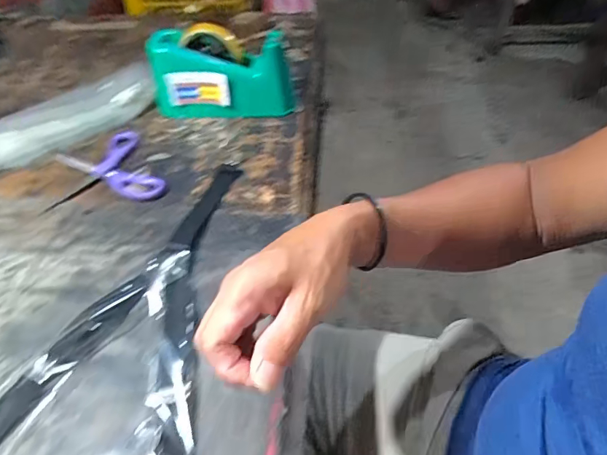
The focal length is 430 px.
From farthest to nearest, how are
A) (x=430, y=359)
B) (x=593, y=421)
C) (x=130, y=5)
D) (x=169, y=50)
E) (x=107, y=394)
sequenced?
(x=130, y=5) → (x=169, y=50) → (x=430, y=359) → (x=107, y=394) → (x=593, y=421)

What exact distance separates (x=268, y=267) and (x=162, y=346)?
0.18m

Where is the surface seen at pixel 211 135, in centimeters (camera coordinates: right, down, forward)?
(-13.1, -13.1, 61.4)

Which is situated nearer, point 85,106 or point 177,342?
point 177,342

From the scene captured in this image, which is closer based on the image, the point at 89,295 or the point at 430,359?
the point at 89,295

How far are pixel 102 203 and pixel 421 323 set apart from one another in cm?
104.1

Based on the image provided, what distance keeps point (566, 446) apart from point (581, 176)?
0.19 meters

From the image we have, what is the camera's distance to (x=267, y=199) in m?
0.53

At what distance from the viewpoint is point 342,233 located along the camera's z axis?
0.29 metres

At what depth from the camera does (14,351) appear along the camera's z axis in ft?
1.30

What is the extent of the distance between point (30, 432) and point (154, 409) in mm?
98

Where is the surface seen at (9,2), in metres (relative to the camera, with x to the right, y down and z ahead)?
(-0.705, -0.540, 1.037)

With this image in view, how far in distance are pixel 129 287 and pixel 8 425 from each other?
0.474ft

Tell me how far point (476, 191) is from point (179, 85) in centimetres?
42.4

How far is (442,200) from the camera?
361 mm

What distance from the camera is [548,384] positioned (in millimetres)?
299

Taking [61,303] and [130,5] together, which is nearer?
[61,303]

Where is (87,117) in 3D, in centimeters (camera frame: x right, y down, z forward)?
(-31.4, -16.0, 62.9)

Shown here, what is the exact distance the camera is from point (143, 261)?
45.6cm

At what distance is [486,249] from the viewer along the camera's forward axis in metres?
0.38

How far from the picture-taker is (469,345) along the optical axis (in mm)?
485

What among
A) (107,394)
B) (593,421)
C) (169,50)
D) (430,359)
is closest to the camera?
(593,421)

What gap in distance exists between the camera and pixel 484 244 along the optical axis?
1.237 ft
